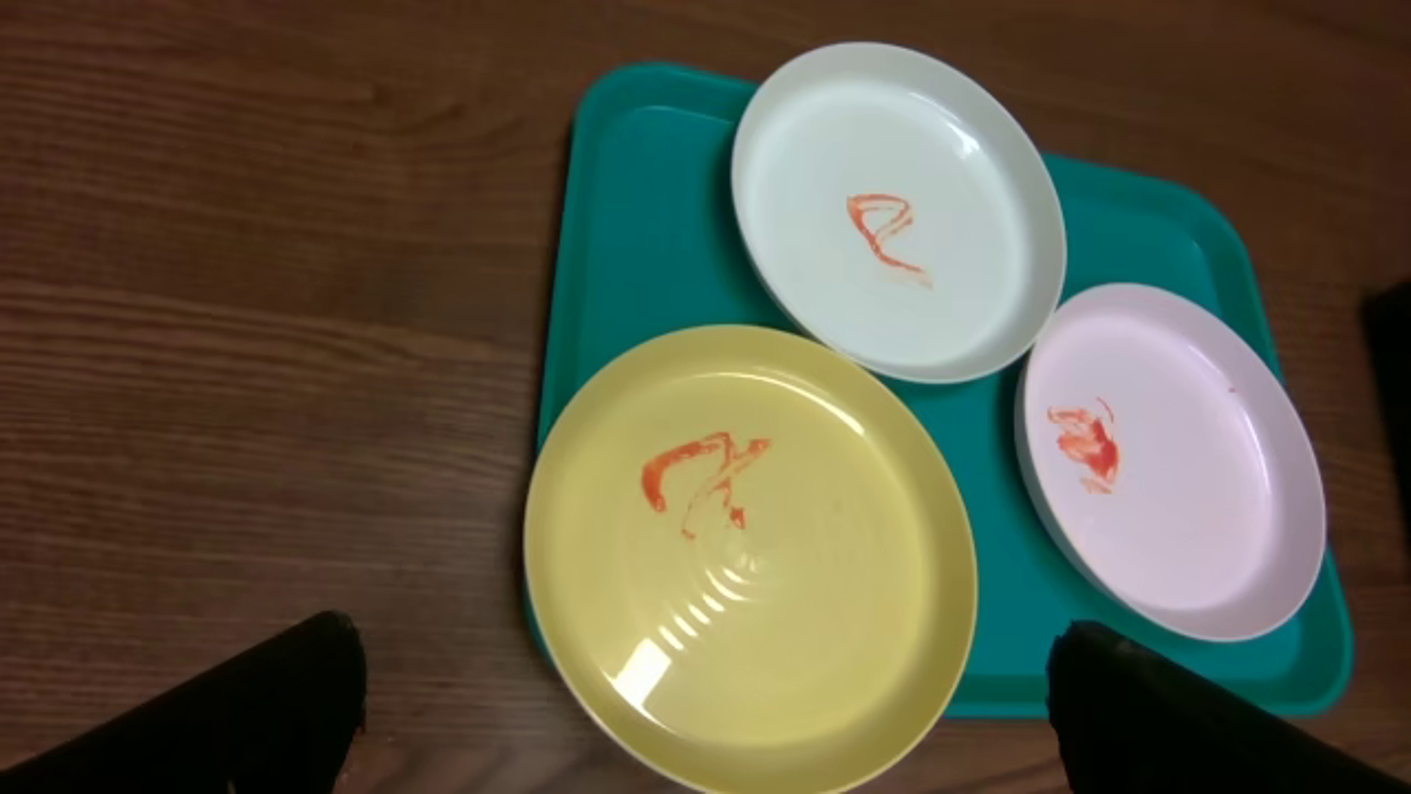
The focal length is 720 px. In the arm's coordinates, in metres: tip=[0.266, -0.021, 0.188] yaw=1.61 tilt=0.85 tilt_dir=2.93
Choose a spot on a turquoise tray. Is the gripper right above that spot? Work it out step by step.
Turquoise tray: pixel (653, 276)
Where the gripper would land: (569, 661)
Error right in the picture ≈ 0.030 m
Error up in the picture ≈ 0.170 m
Picture right, in the arm's axes = (cos(yaw), sin(yaw)) = (cos(1.61), sin(1.61)) = (-0.039, 0.999)
Picture up, in the arm's axes = (-sin(yaw), cos(yaw)) = (-0.999, -0.039)
Move = error right · picture right + error up · picture up = 0.030 · (-0.039, 0.999) + 0.170 · (-0.999, -0.039) = (-0.171, 0.023) m
New position = tip + move = (0.266, -0.021) + (-0.171, 0.023) = (0.095, 0.002) m
Distance to move = √((-0.171)² + 0.023²) = 0.173 m
Lined up (within 0.02 m)? 0.173 ≥ 0.02, so no
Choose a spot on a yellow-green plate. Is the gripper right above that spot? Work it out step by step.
Yellow-green plate: pixel (752, 550)
Where the gripper would land: (569, 661)
Error right in the picture ≈ 0.073 m
Error up in the picture ≈ 0.043 m
Picture right, in the arm's axes = (cos(yaw), sin(yaw)) = (cos(1.61), sin(1.61)) = (-0.039, 0.999)
Picture up, in the arm's axes = (-sin(yaw), cos(yaw)) = (-0.999, -0.039)
Move = error right · picture right + error up · picture up = 0.073 · (-0.039, 0.999) + 0.043 · (-0.999, -0.039) = (-0.046, 0.071) m
New position = tip + move = (0.266, -0.021) + (-0.046, 0.071) = (0.220, 0.050) m
Distance to move = √((-0.046)² + 0.071²) = 0.085 m
Lined up (within 0.02 m)? 0.085 ≥ 0.02, so no
